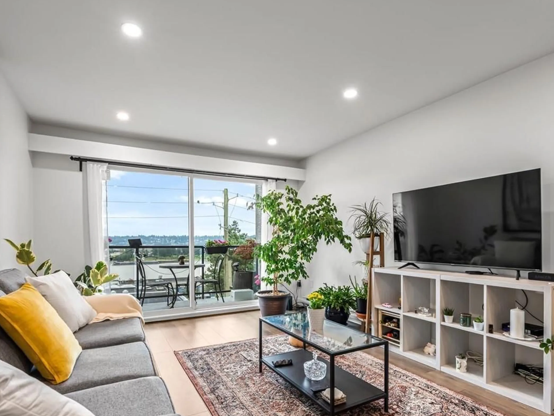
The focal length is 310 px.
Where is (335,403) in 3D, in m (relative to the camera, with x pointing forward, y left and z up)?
(1.65, -0.32, -1.11)

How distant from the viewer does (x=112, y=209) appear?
12.7 feet

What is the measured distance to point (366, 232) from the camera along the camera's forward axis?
137 inches

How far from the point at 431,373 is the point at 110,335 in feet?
7.90

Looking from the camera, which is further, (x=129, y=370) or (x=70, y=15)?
(x=70, y=15)

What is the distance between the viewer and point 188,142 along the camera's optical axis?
4.22 meters

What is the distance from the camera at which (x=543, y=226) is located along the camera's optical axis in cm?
238

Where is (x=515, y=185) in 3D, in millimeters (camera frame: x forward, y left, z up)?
(2345, -1674, 131)

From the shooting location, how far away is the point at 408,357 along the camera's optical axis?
8.91 ft

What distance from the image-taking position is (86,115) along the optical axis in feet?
10.9

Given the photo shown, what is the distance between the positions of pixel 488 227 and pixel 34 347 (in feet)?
9.74

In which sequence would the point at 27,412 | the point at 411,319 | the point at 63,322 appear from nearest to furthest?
the point at 27,412 < the point at 63,322 < the point at 411,319

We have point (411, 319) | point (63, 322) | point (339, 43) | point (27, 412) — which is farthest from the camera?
point (411, 319)

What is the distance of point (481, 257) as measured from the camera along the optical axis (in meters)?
2.51

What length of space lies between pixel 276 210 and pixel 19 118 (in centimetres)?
284

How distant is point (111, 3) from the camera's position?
6.03ft

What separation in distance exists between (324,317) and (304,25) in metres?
1.99

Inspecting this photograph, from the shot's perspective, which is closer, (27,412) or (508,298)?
(27,412)

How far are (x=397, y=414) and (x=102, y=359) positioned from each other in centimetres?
172

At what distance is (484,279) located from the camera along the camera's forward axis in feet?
7.47

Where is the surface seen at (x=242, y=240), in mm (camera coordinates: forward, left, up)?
(4781, 547, -547)

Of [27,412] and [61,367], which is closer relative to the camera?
[27,412]

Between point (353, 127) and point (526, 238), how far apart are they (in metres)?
2.16
